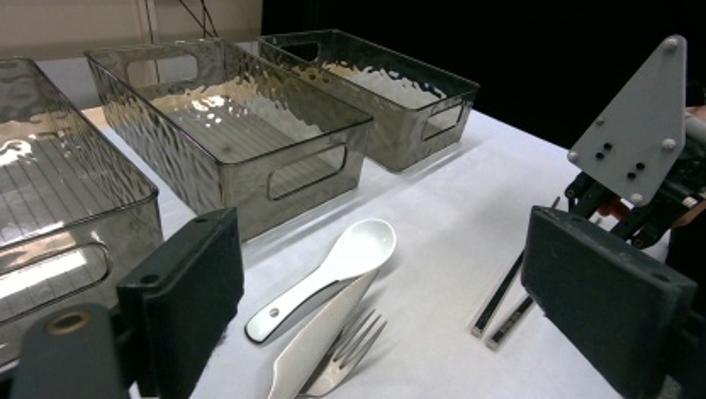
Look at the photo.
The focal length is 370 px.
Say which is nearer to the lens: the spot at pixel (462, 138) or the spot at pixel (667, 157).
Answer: spot at pixel (667, 157)
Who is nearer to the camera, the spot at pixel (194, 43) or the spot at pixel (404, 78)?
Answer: spot at pixel (194, 43)
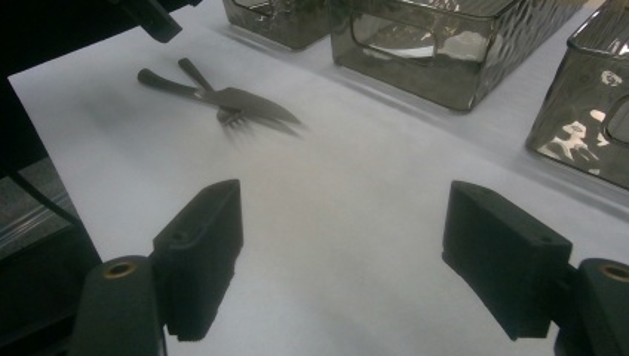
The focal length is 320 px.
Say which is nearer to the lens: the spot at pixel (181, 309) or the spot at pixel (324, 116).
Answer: spot at pixel (181, 309)
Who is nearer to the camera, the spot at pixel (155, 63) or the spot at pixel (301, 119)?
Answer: spot at pixel (301, 119)
